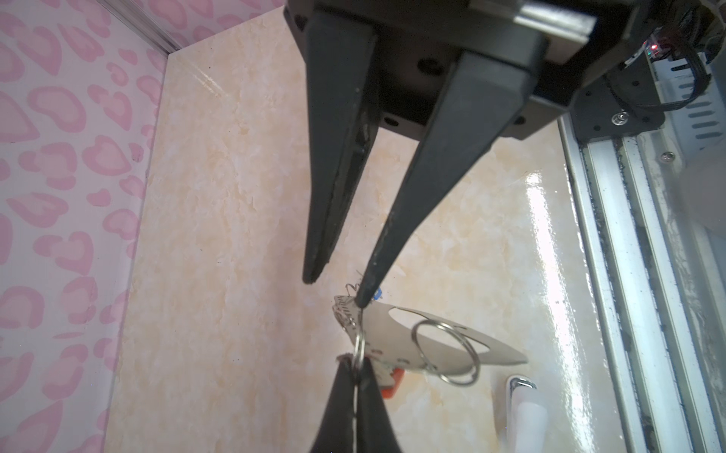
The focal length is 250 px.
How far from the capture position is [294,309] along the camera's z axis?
14.02 inches

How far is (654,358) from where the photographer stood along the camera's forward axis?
244 millimetres

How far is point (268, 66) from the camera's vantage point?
1.530 ft

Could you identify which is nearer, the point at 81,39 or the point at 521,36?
the point at 521,36

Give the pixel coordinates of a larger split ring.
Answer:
(445, 353)

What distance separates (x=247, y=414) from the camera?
0.345 m

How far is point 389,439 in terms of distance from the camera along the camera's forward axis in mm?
60

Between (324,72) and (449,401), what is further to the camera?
(449,401)

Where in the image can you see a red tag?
(390, 392)

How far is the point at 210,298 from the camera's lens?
0.403 metres

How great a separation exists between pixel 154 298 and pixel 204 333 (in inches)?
5.33

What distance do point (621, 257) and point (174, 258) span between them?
24.53 inches

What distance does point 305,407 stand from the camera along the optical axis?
0.325 m

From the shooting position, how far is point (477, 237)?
306 millimetres

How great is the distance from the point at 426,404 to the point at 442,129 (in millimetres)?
306

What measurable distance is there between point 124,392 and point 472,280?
23.10 inches

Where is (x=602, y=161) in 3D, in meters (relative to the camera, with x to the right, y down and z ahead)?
(0.258, -0.066, 0.285)

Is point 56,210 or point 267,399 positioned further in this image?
point 56,210

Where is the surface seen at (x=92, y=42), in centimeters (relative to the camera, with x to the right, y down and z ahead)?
(-52.0, -33.2, 46.5)
